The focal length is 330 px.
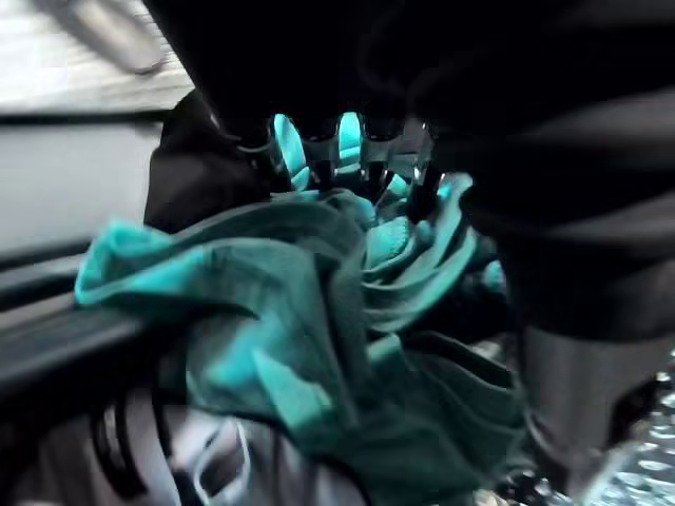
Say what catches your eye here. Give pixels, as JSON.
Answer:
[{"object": "teal laundry", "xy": [315, 315]}]

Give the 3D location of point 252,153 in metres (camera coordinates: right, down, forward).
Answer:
(-0.028, -0.037, 0.101)

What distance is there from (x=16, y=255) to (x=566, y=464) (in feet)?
0.643

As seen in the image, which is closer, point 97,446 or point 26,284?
point 97,446

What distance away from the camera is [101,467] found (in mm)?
86

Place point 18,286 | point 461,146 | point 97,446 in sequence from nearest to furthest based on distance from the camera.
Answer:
point 461,146 < point 97,446 < point 18,286

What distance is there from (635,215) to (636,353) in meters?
0.028

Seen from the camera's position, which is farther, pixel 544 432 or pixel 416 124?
pixel 416 124

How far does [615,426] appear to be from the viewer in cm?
6.2

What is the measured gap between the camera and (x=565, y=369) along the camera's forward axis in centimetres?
6.2

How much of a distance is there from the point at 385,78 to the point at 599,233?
1.70 inches

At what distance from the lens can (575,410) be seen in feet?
0.212

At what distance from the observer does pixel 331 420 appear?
98 millimetres

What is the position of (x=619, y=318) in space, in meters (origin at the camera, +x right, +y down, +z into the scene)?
(0.049, 0.008, 0.058)

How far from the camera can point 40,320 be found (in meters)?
0.101

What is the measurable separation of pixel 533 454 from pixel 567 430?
1.4 cm

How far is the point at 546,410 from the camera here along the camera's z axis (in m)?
0.064

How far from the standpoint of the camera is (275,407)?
0.322 ft
